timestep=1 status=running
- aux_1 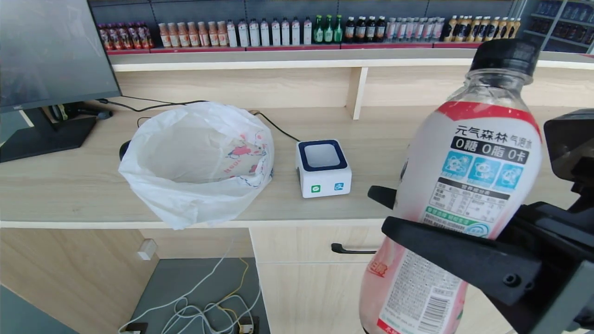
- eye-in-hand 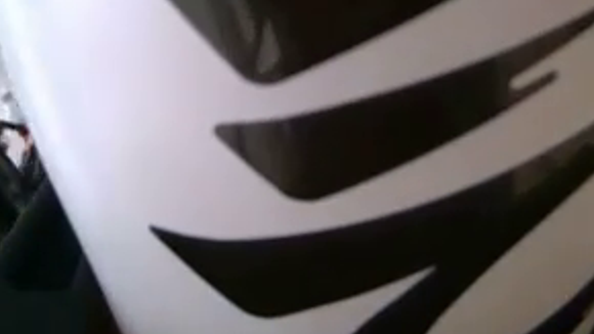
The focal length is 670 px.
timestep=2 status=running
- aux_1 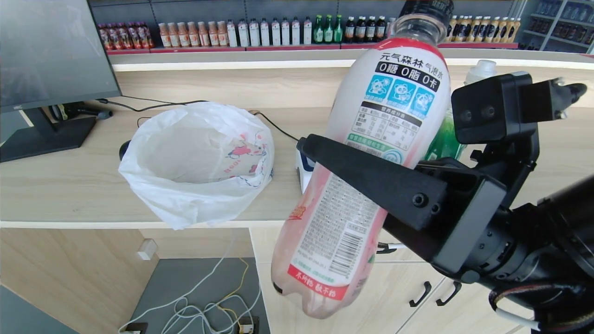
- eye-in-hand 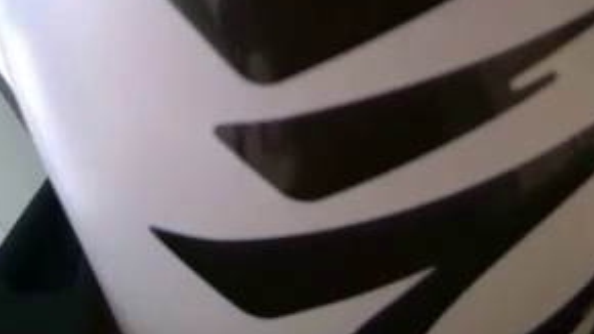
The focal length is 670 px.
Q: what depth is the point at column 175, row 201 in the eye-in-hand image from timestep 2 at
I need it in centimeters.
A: 6.3 cm
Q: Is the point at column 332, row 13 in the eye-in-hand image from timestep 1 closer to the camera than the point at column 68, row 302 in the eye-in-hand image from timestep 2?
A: yep
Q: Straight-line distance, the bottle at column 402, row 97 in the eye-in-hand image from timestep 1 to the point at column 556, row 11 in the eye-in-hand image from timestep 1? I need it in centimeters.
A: 1.3 cm
